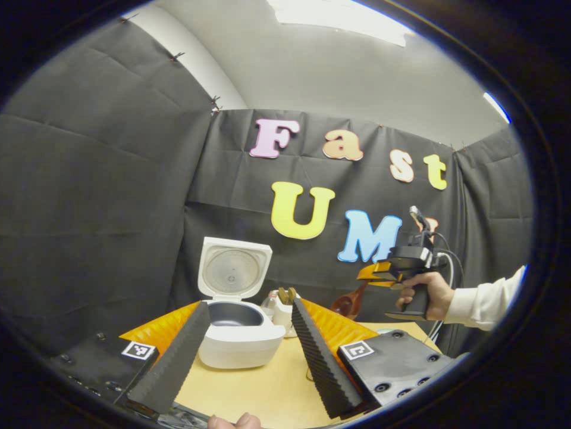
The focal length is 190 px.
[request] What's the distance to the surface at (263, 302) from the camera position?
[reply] 0.700 m
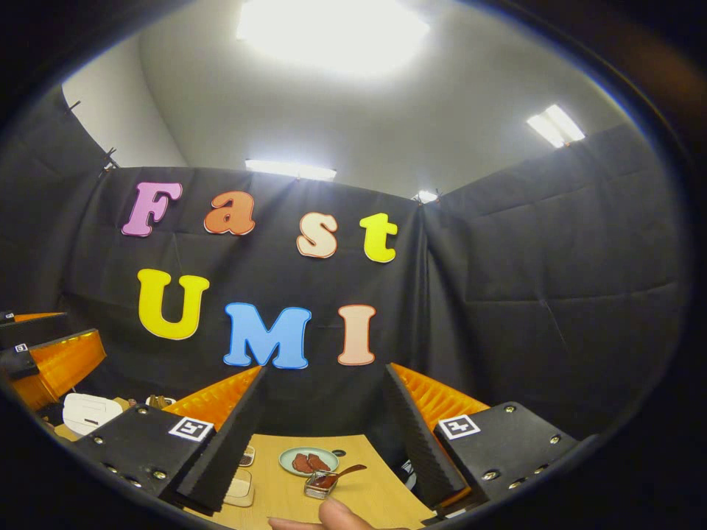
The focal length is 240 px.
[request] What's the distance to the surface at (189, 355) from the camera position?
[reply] 0.725 m
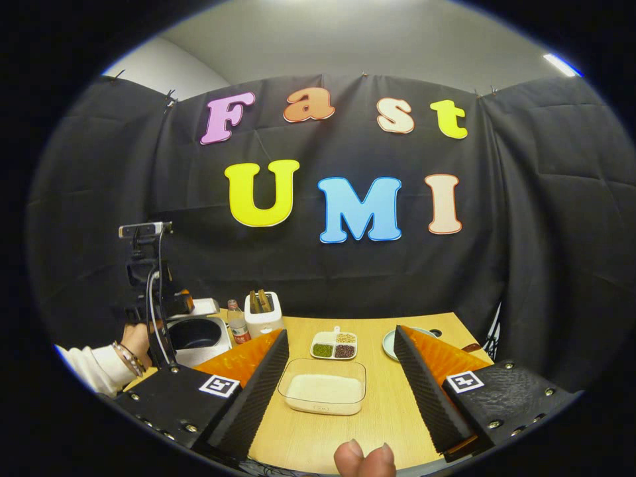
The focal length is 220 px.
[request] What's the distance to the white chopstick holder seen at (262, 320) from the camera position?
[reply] 0.611 m
